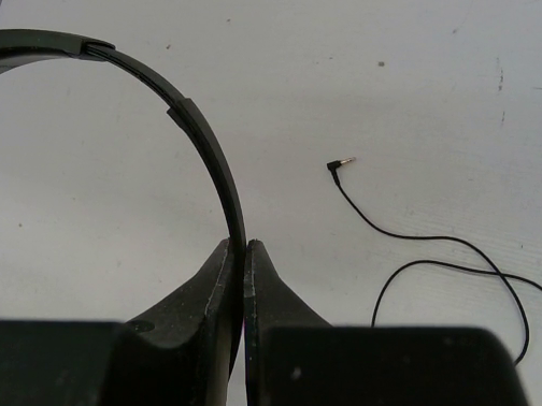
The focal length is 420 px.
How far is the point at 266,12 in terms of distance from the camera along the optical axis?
50.6 centimetres

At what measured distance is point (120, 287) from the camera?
1.636 feet

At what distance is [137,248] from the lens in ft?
1.648

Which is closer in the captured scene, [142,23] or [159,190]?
[159,190]

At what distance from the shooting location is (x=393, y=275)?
38.0 centimetres

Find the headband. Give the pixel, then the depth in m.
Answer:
(208, 145), 0.125 m

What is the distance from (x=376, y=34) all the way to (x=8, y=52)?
0.393 m

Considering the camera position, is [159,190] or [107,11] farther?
[107,11]

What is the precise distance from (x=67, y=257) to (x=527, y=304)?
0.516m

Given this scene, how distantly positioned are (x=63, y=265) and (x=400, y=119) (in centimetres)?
44.9

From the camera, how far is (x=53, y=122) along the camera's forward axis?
0.615m

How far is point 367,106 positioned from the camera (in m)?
0.428

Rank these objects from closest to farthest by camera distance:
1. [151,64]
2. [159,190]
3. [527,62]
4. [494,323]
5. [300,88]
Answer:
1. [494,323]
2. [527,62]
3. [300,88]
4. [159,190]
5. [151,64]

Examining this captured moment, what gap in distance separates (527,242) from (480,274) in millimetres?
45

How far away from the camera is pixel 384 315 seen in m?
0.378

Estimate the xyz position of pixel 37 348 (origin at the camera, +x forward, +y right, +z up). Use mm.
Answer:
(32, -18, -12)

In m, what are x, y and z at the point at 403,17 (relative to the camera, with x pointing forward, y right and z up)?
(0.434, 0.136, 0.191)

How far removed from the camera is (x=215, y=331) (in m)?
0.072
